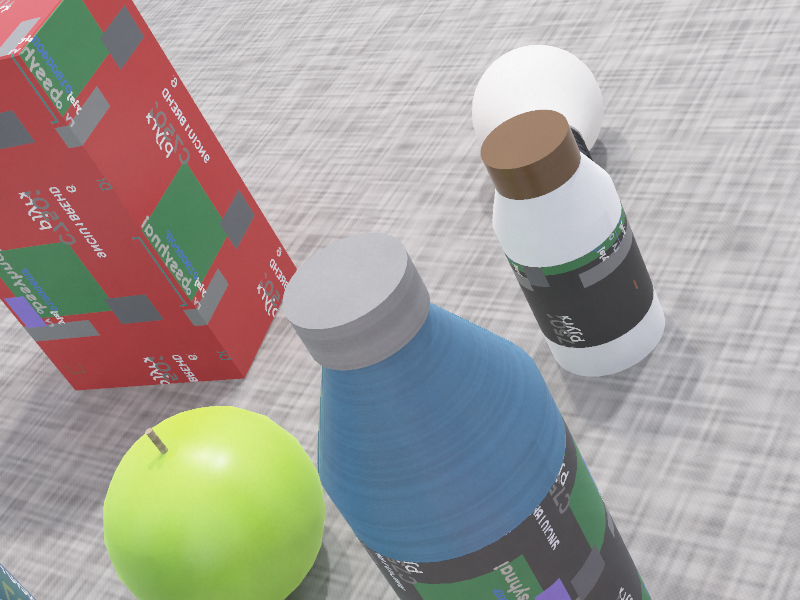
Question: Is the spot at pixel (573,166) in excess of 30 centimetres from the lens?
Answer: Yes

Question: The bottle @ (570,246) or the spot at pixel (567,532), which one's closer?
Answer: spot at pixel (567,532)

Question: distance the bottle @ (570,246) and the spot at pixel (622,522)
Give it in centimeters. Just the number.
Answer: 8.9

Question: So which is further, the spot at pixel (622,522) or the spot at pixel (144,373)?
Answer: spot at pixel (144,373)

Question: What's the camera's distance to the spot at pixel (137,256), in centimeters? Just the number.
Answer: 49.9

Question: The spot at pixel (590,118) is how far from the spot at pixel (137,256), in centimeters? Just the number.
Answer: 18.9

